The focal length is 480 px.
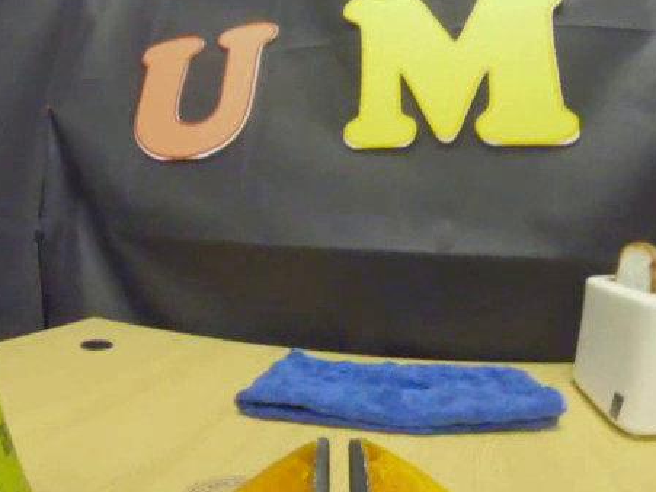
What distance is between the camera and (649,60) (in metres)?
0.52

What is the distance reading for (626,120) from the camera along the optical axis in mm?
547

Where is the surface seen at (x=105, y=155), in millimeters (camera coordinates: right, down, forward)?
(-467, -213, 883)

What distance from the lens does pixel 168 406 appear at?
49.5cm

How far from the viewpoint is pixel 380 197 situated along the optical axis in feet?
2.28

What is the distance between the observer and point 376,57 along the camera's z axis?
70.9 centimetres

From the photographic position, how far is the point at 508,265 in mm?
622

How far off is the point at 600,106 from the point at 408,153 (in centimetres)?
30.4

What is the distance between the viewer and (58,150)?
3.004 feet

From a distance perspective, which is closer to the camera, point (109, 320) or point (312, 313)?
point (312, 313)

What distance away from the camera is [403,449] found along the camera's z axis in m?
0.42

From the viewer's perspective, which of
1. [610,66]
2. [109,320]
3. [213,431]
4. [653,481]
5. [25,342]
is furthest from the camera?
[109,320]

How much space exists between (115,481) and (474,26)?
81.7 centimetres

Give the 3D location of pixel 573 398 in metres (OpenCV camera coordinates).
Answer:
(0.306, 0.219, 0.500)

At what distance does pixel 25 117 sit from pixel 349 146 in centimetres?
77.3

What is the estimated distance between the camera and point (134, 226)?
0.85 metres

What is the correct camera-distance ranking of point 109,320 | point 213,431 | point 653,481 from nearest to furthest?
point 653,481, point 213,431, point 109,320

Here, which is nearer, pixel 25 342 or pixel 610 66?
pixel 610 66

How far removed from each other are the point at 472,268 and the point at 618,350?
258mm

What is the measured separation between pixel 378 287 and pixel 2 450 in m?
0.56

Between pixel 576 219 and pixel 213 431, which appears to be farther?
pixel 576 219

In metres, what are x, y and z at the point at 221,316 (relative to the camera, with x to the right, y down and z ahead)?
(-0.186, 0.140, 0.793)

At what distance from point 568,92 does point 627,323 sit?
39.3cm
